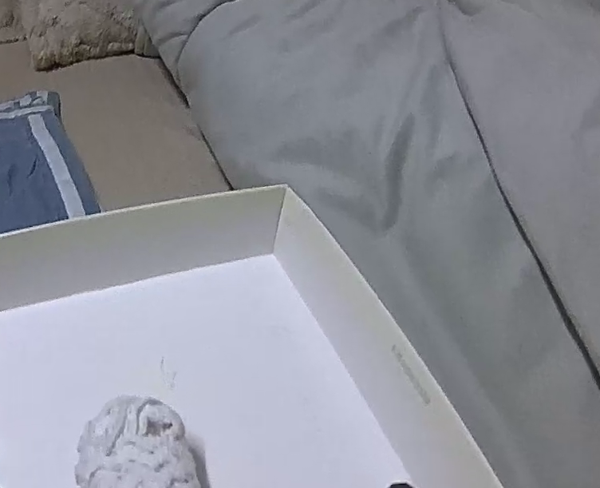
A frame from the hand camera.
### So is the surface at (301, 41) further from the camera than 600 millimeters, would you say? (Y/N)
N

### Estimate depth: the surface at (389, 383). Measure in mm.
Approx. 277 millimeters

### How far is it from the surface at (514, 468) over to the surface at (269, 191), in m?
Approx. 0.195 meters

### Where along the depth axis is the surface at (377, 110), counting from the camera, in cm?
Approx. 33.2 centimeters

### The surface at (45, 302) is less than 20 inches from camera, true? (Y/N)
Y

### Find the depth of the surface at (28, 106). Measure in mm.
Approx. 456 millimeters

